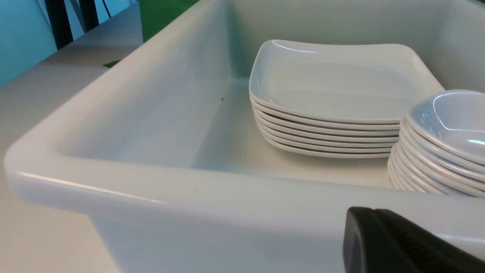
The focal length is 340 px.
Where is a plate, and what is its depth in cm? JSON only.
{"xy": [357, 84], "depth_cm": 48.6}
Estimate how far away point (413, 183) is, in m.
0.28
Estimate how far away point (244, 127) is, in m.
0.48
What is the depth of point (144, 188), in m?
0.16
